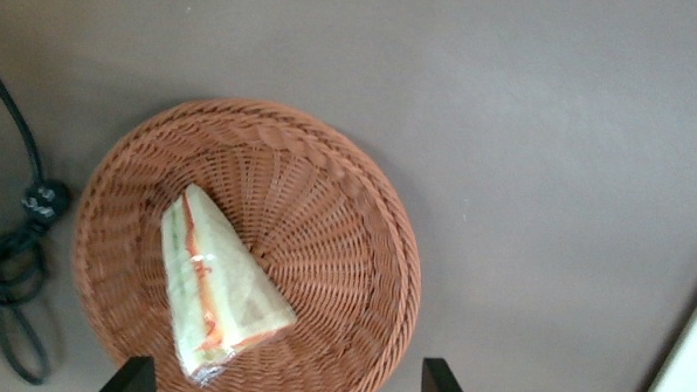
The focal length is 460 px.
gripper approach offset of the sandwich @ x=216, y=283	17.0 cm
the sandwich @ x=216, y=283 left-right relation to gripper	left
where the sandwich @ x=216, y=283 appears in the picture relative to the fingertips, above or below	above
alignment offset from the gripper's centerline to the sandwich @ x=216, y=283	left by 6.7 cm / down by 2.4 cm
